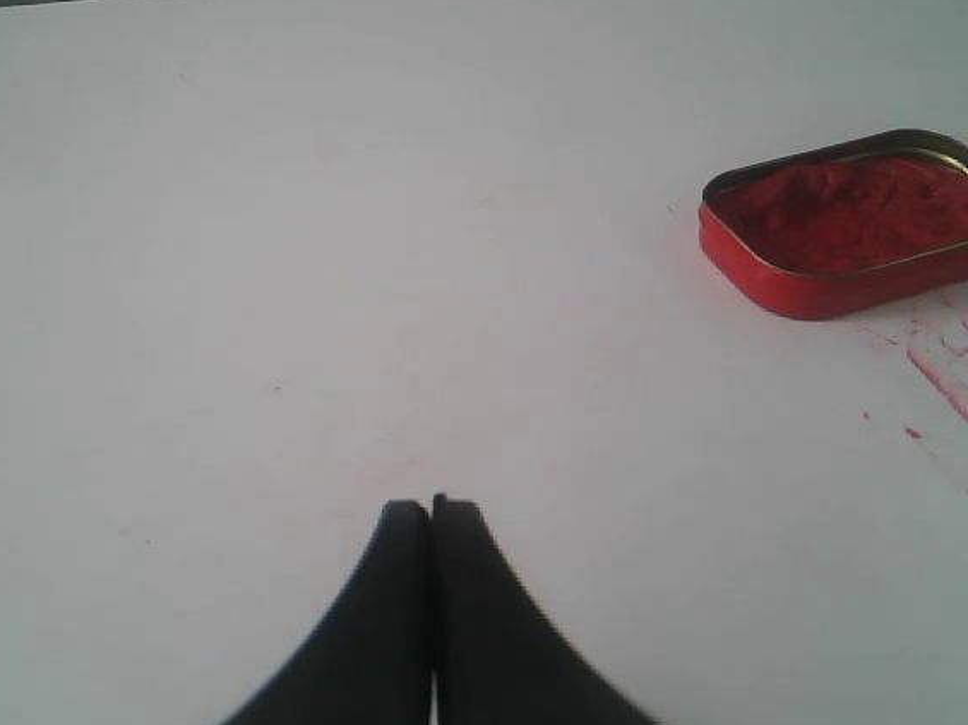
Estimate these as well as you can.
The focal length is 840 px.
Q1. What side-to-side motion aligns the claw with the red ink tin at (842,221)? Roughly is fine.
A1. 20 cm right

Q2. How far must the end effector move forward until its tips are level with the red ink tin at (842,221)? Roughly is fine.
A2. approx. 31 cm

